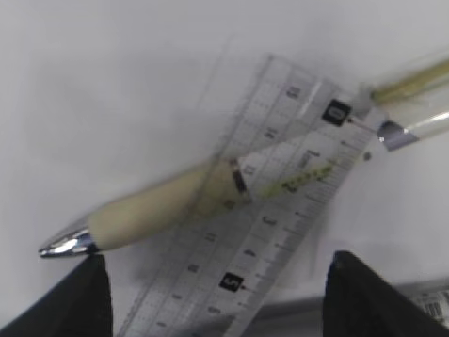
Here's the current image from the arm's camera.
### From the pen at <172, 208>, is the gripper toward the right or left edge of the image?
right

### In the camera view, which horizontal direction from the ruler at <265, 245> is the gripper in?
left

